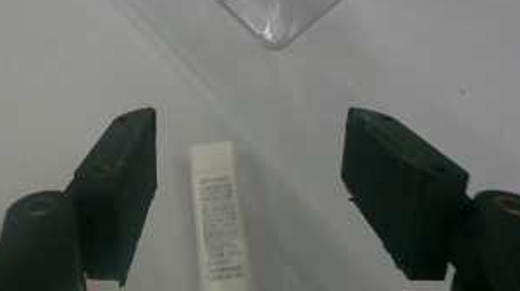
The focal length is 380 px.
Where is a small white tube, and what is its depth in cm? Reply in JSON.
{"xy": [228, 288], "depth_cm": 14.9}
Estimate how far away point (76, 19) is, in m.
0.203
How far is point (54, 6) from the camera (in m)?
0.207
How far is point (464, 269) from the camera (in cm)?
6.6
